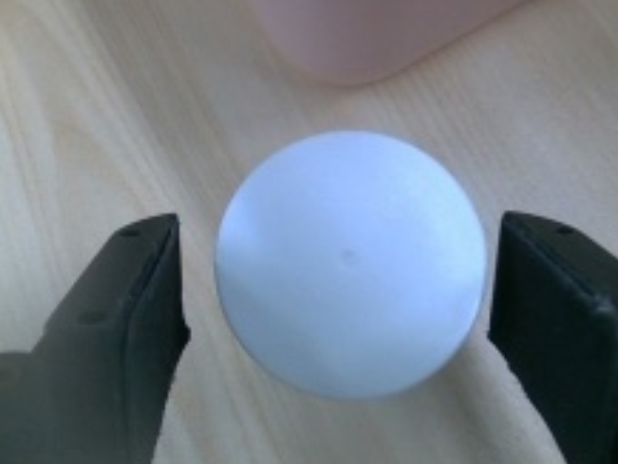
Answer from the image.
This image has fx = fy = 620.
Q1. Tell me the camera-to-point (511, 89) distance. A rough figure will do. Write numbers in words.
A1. fifteen centimetres

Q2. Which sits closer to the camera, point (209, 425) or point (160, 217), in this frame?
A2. point (160, 217)

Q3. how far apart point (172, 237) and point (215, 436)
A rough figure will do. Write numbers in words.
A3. seven centimetres

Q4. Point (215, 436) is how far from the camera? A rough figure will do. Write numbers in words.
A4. fourteen centimetres

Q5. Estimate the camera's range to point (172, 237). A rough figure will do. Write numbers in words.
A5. nine centimetres

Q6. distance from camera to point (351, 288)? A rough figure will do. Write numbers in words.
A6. nine centimetres

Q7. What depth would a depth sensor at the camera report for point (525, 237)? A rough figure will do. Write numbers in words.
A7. nine centimetres

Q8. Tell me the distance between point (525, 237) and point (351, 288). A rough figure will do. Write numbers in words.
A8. three centimetres

